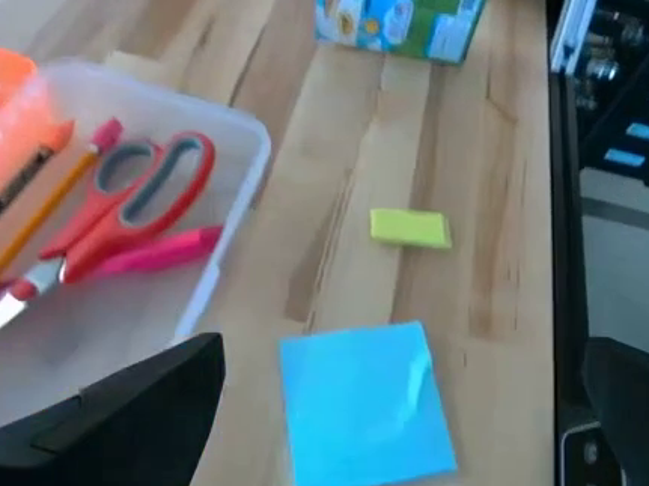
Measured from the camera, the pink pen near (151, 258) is 24.8cm away.
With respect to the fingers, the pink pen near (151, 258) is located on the left.
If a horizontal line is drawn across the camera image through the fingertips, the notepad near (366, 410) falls below it.
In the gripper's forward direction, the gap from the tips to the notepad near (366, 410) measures 10.6cm.
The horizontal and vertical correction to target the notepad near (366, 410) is 1.3cm left and 8.8cm down.
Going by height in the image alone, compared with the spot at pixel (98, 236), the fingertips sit lower.
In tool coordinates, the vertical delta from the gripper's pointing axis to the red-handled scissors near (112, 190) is 0.9cm up.
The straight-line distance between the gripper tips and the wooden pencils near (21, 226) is 24.3cm.
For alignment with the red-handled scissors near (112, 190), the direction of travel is left.
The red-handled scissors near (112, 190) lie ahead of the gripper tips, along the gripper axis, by 16.9cm.
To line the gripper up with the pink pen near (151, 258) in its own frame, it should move 12.3cm left and 2.1cm down.
